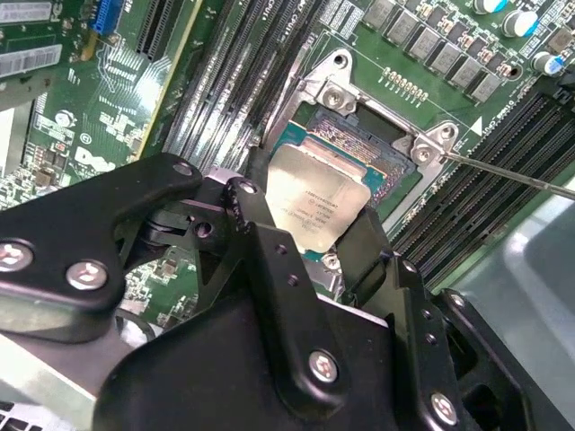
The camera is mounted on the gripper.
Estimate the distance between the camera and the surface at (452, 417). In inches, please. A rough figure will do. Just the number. 3
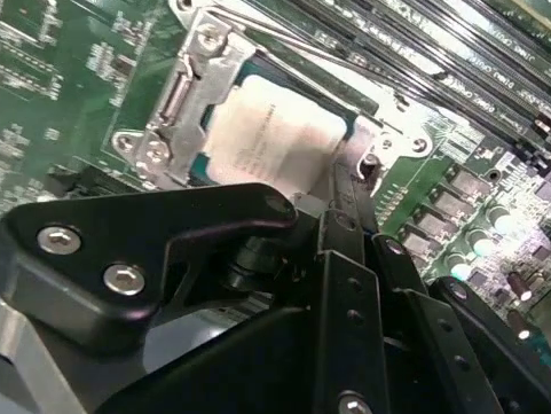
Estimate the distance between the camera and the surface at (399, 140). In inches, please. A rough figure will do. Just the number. 6
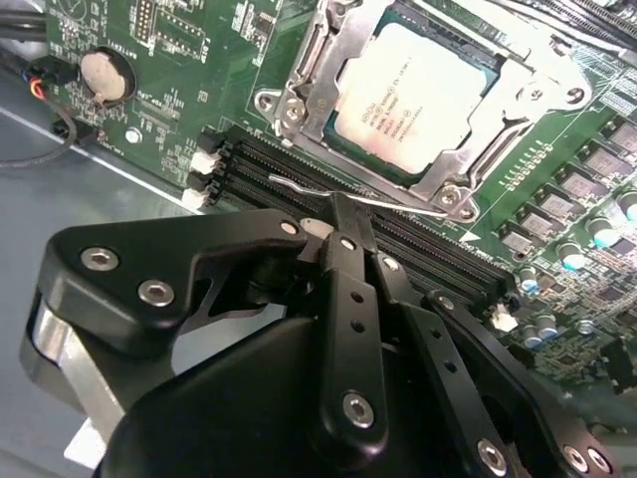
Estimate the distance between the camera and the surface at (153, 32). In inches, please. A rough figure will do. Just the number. 6
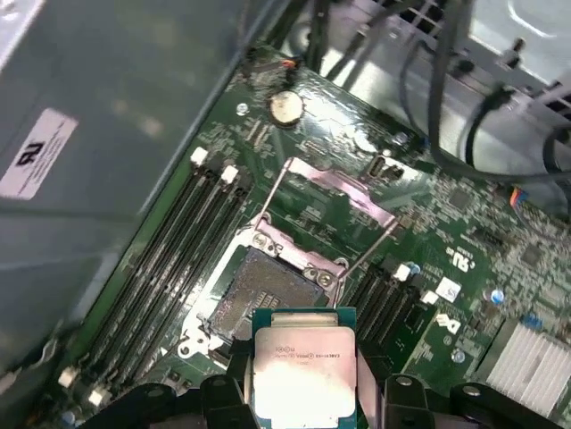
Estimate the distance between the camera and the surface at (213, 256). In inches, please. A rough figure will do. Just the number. 9
